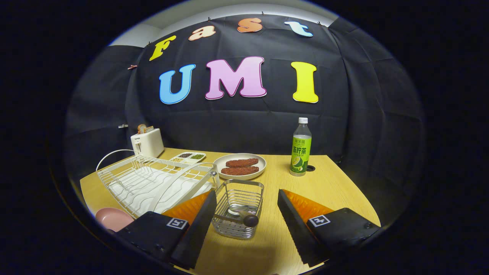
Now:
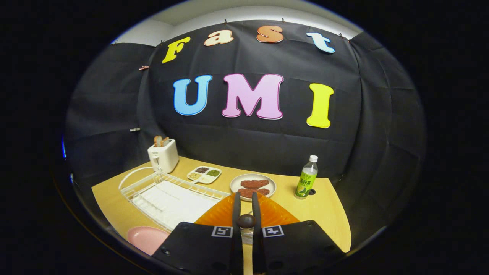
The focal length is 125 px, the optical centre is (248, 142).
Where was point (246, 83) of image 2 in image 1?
[227, 66]
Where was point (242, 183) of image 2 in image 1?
[227, 163]
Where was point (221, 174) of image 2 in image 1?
[205, 157]
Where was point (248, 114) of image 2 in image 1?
[231, 94]
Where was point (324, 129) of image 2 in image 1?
[313, 104]
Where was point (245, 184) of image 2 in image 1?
[231, 164]
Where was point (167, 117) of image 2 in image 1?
[153, 109]
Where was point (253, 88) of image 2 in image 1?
[234, 70]
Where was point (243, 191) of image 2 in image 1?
[227, 170]
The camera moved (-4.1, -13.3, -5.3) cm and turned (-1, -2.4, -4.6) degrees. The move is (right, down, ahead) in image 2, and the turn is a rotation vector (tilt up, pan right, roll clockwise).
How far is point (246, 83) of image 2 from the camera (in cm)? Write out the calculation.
In image 1: (227, 66)
Lens distortion: too large to triangulate
Depth ≈ 63.8 cm
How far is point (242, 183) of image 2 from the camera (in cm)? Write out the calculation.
In image 1: (227, 163)
Lens distortion: too large to triangulate
Depth ≈ 54.1 cm
